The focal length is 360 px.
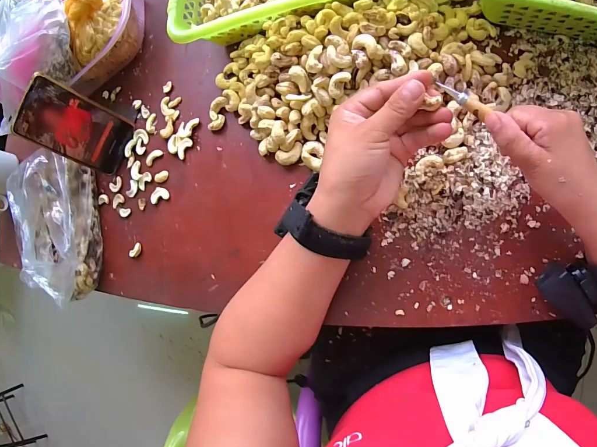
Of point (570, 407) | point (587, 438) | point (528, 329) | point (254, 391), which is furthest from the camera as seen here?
point (528, 329)

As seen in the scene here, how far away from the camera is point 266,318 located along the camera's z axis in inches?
11.36

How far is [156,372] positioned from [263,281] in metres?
0.97

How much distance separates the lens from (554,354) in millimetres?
346

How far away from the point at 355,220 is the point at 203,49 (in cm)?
32.0

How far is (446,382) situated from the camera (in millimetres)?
251

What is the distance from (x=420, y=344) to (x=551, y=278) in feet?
0.55

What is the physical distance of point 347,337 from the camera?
1.308 feet

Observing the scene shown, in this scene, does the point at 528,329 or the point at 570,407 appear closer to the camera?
the point at 570,407

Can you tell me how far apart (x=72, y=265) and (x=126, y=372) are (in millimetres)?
892

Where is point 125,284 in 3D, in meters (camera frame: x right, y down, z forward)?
(-0.230, 0.082, 0.428)

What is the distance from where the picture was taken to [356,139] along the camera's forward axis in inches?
9.40

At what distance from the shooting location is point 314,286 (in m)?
0.28

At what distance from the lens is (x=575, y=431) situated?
15.8cm

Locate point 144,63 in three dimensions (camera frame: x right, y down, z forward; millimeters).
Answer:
(-237, -223, 455)

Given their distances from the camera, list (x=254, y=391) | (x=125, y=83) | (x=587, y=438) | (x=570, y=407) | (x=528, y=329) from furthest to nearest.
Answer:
(x=125, y=83) > (x=528, y=329) > (x=254, y=391) > (x=570, y=407) > (x=587, y=438)

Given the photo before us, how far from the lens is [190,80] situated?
1.366ft

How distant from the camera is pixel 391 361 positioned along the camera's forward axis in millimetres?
375

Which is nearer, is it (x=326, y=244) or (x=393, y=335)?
(x=326, y=244)

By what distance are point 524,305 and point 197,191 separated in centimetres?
36.2

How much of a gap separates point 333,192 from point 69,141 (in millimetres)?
351

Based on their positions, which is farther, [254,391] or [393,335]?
[393,335]

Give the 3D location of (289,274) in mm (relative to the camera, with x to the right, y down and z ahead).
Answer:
(-7, 40, 281)
